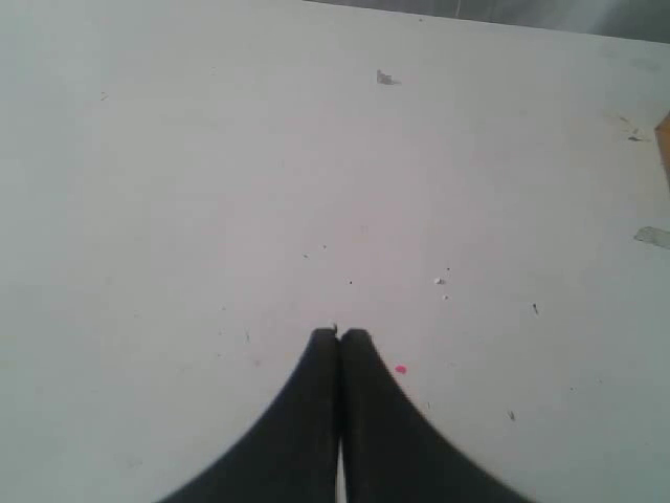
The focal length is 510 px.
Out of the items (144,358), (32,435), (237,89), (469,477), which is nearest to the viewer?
(469,477)

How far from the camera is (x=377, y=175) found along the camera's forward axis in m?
0.390

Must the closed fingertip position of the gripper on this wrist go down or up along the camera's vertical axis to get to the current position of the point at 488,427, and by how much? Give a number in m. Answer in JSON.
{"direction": "down", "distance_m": 0.061}

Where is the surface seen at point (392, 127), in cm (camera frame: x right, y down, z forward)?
(5.0, -8.6, 44.2)

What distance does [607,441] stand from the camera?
0.796 ft

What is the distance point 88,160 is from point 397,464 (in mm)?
373

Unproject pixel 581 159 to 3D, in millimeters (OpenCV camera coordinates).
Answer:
(204, -56, 427)

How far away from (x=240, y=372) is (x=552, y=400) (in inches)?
6.09

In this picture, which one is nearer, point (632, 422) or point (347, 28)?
point (632, 422)

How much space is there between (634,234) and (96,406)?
0.350 meters

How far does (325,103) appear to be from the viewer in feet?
1.529

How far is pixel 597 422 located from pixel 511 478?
57mm

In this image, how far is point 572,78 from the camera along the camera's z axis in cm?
53.9

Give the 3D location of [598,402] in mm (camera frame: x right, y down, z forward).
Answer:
(131, 86, 258)

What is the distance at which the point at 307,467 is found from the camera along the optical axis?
0.217 ft

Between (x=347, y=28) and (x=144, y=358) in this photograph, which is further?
(x=347, y=28)

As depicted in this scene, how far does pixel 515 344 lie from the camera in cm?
28.2

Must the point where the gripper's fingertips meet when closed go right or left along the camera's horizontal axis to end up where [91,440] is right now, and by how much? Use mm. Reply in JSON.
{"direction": "left", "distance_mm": 106}

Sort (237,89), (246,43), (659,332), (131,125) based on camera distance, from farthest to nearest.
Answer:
(246,43) > (237,89) > (131,125) > (659,332)

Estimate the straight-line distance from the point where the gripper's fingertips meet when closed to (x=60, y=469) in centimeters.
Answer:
16.4

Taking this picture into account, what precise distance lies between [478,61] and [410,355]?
39.0cm

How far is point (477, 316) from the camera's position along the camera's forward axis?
29.4cm

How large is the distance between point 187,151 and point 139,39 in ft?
0.711

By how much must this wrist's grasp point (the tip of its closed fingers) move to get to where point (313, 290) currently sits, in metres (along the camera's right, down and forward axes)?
(-0.013, 0.004, 0.179)

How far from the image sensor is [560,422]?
0.814 ft

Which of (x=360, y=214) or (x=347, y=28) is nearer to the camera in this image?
(x=360, y=214)

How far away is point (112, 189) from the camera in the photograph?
0.356 metres
